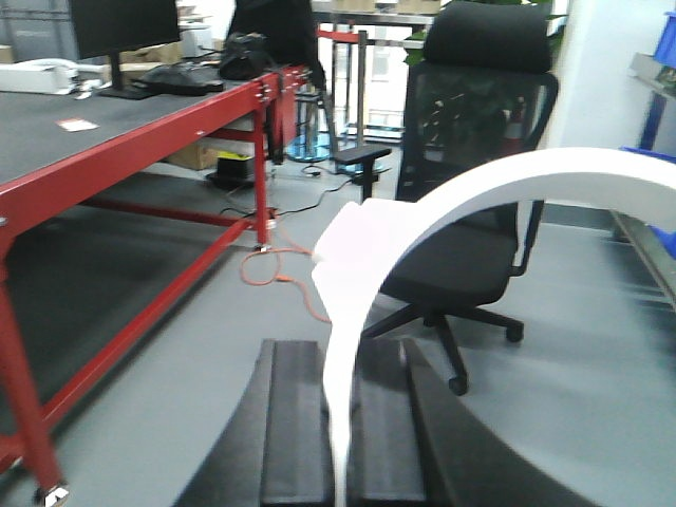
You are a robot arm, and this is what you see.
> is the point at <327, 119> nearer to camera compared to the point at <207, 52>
Nope.
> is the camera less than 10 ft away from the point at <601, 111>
Yep.
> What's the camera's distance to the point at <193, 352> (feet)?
5.8 ft.
